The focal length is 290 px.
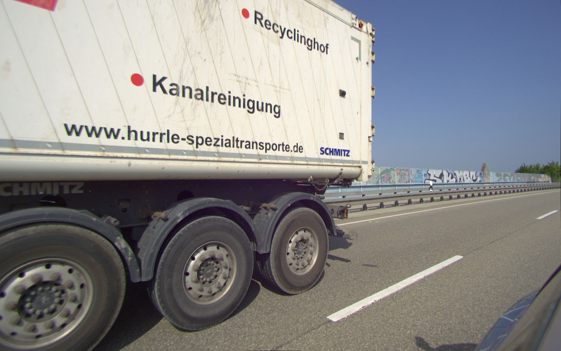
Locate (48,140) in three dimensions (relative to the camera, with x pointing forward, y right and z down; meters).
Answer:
(1.97, -1.56, -0.21)

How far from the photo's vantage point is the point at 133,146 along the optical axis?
2.25 meters

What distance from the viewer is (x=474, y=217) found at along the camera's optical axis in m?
10.3

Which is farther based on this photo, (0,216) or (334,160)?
(334,160)

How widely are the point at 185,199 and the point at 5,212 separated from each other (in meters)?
2.54

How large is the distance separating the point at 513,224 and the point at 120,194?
10673mm

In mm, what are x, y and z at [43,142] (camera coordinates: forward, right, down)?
(2159, -1735, -212)

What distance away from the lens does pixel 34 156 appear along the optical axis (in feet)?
7.47

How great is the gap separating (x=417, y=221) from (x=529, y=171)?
43.3m

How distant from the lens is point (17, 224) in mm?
2192

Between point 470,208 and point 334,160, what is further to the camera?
point 470,208

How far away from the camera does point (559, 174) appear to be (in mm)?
48807

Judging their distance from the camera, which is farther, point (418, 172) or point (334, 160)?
point (418, 172)

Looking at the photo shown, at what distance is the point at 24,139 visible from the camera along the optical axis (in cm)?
191

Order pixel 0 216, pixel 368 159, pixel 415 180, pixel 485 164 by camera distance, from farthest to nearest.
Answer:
pixel 485 164 → pixel 415 180 → pixel 368 159 → pixel 0 216

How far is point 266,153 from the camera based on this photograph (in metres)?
3.17

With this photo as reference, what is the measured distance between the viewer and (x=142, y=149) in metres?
2.78

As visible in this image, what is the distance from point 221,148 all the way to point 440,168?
24.8 metres

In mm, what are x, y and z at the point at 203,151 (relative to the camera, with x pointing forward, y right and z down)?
(3206, -810, -218)

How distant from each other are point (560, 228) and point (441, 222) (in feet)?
9.73

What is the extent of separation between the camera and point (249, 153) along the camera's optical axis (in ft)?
9.94

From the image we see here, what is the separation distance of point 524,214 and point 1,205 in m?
14.6

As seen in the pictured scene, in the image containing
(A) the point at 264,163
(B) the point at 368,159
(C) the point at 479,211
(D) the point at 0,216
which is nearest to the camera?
(D) the point at 0,216
